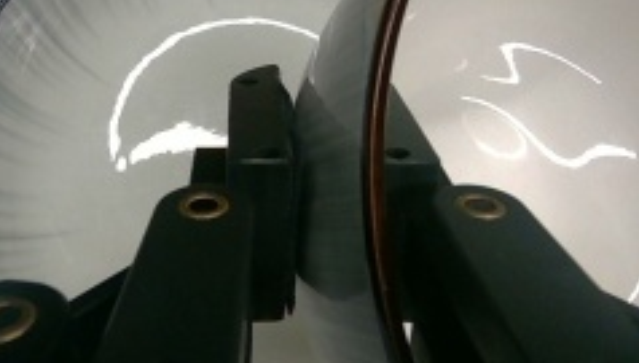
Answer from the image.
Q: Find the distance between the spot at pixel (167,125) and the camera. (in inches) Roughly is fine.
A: Around 7 in.
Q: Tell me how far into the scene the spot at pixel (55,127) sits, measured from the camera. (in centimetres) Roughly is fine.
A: Around 15 cm.
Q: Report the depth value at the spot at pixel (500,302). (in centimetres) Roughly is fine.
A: Around 6 cm.
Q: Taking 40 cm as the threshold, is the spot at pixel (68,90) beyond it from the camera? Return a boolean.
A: False
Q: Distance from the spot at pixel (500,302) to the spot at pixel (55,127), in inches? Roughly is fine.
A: Around 5 in.
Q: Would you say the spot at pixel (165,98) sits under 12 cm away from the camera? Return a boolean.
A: False
